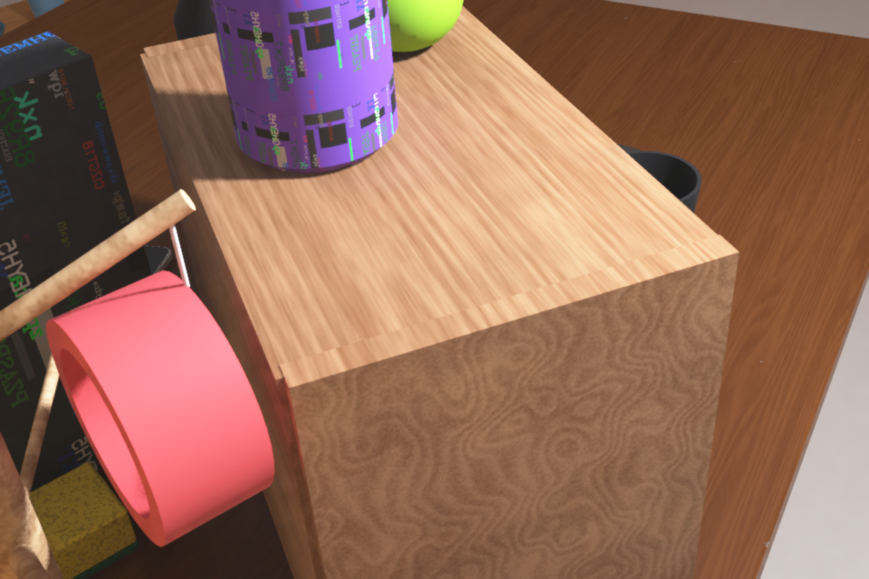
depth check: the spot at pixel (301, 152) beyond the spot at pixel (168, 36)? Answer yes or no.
No

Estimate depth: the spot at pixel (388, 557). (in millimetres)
495 millimeters

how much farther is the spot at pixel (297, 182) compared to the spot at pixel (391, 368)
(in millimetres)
109 millimeters

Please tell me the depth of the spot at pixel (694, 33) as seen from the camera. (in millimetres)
1224 millimeters

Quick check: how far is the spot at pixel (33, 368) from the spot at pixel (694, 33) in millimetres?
860 millimeters

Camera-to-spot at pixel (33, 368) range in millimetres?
658 millimeters

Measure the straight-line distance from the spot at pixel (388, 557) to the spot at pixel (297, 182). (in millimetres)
190 millimeters

